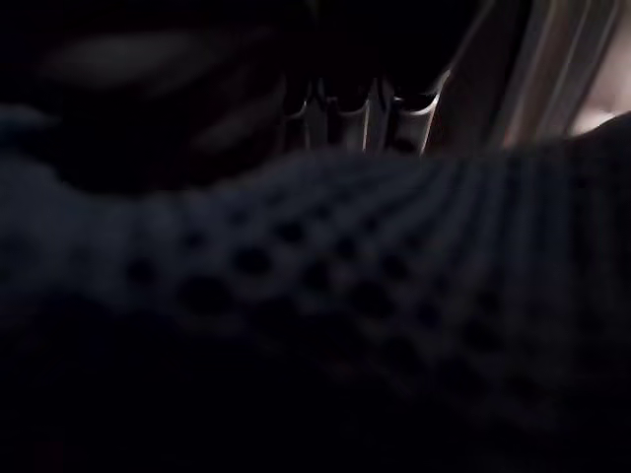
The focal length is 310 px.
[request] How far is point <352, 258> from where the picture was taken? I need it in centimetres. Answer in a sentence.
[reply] The distance from the camera to point <352, 258> is 4.3 centimetres.
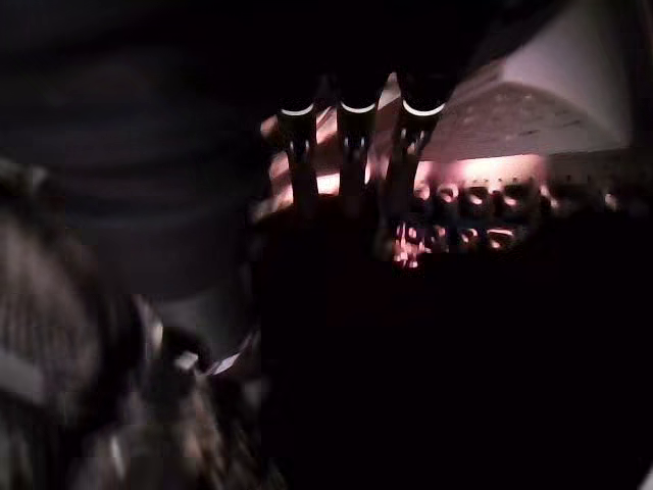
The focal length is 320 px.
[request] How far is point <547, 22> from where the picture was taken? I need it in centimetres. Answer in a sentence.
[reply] The distance from the camera to point <547, 22> is 11.8 centimetres.
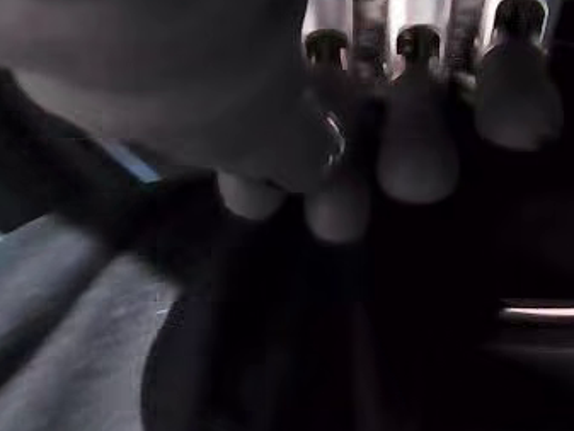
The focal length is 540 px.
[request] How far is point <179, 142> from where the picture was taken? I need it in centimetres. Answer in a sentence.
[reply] The distance from the camera to point <179, 142> is 7.7 centimetres.
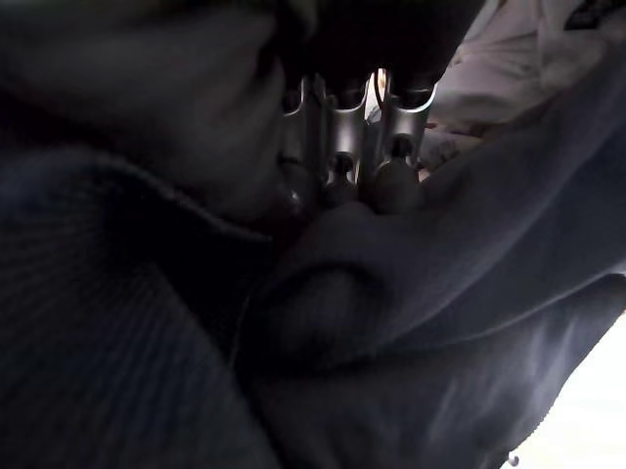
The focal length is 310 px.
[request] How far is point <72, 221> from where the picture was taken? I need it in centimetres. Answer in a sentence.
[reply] The distance from the camera to point <72, 221> is 4.8 centimetres.
